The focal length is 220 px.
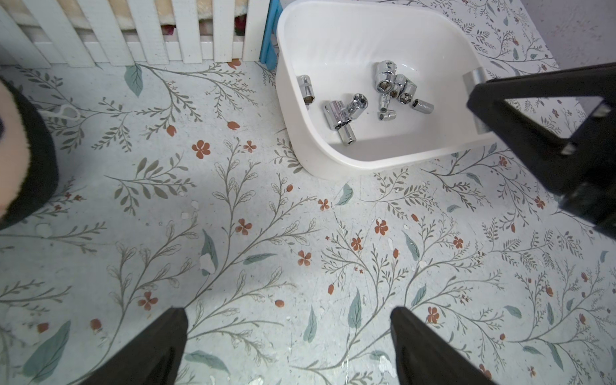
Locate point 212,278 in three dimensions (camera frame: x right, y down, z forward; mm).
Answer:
(-78, 66, 177)

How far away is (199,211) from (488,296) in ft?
1.047

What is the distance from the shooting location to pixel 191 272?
174 millimetres

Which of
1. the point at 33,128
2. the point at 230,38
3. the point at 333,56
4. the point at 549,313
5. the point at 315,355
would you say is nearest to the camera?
the point at 33,128

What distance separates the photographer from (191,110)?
8.16 inches

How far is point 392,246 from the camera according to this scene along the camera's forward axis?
0.786 ft

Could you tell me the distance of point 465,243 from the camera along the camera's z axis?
272 millimetres

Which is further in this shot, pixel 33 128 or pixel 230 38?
pixel 230 38

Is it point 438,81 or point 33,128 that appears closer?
point 33,128

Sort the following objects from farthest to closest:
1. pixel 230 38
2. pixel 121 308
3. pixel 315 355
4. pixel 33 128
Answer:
1. pixel 230 38
2. pixel 315 355
3. pixel 121 308
4. pixel 33 128

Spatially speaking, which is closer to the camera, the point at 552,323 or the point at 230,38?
the point at 230,38

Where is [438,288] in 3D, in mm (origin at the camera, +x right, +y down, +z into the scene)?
(137, 95, 244)

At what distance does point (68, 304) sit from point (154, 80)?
0.185 meters

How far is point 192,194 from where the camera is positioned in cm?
18.9

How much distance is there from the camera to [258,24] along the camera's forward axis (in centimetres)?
20.6

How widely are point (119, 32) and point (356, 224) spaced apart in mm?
261

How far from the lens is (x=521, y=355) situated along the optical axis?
256 mm

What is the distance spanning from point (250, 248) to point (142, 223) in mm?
88

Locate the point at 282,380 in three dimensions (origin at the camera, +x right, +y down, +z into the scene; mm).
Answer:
(-21, 139, 175)

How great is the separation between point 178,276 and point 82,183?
0.102 metres

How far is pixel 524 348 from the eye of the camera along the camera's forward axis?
260mm

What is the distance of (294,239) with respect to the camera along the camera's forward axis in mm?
207

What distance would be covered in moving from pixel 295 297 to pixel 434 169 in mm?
218
